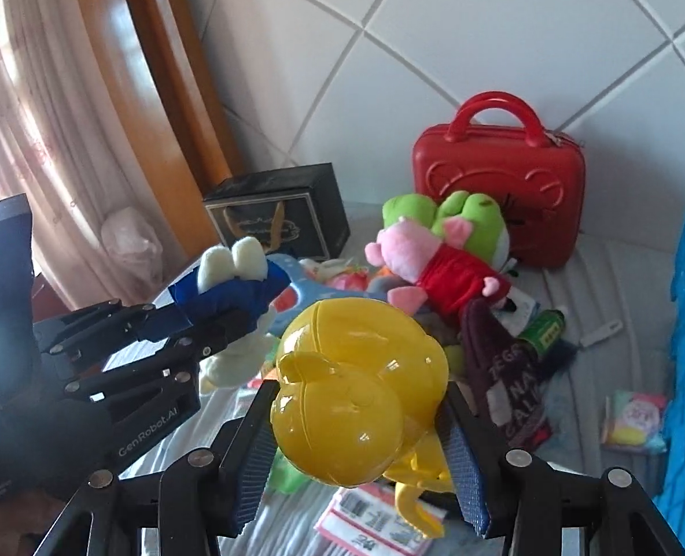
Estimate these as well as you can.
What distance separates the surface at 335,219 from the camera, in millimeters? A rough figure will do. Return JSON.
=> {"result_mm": 739}
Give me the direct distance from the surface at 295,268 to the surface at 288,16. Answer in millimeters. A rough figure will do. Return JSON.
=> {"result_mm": 596}
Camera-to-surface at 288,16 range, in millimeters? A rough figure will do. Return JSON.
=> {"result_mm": 644}
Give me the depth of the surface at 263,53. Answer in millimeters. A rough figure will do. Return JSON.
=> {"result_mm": 744}
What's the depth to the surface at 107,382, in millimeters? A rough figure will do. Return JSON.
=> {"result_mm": 127}
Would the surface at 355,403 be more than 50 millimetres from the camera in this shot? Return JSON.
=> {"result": true}
